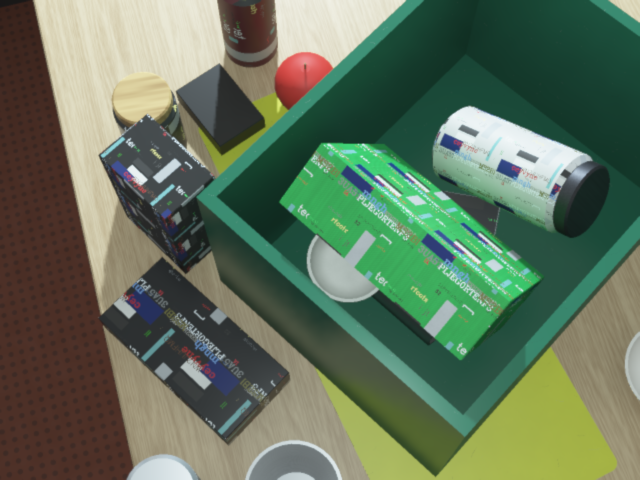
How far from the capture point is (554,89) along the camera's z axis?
108.5cm

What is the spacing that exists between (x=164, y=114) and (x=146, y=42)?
19.7 cm

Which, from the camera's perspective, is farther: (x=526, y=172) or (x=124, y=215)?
(x=124, y=215)

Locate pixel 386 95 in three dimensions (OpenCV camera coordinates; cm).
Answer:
(6.9, -14.9, 104.1)

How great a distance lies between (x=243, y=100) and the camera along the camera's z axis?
44.14 inches

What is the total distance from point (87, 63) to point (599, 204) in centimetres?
60.5

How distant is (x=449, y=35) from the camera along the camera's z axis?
107.0 centimetres

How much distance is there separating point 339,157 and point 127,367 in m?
0.363

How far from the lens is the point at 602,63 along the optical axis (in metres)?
0.991

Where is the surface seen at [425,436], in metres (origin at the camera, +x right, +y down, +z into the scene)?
(0.093, 0.174, 0.892)

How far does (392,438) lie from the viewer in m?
1.008

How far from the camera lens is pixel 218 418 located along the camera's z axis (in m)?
0.980

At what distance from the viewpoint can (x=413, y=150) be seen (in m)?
1.121

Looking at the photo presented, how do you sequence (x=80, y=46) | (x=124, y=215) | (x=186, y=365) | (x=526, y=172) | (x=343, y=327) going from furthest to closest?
(x=80, y=46), (x=124, y=215), (x=186, y=365), (x=526, y=172), (x=343, y=327)

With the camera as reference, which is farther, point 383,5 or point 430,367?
point 383,5

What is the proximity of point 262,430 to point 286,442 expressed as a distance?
0.096 m

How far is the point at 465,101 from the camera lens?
3.751ft

